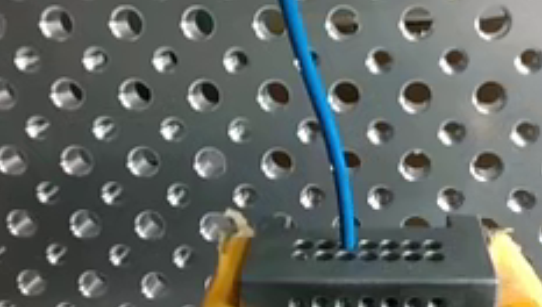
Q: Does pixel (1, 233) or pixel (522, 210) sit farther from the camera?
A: Pixel (1, 233)
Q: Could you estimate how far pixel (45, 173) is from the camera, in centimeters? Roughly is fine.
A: 22 cm
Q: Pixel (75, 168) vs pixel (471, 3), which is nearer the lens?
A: Pixel (471, 3)
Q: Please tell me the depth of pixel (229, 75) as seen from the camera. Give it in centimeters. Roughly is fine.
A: 20 cm
